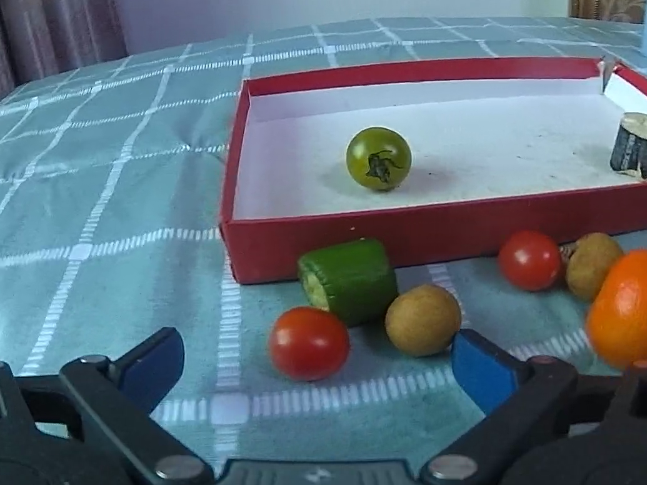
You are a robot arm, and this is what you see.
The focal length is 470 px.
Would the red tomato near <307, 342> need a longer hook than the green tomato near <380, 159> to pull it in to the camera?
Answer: no
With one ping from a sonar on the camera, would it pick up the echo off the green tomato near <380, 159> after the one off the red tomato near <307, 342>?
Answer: yes
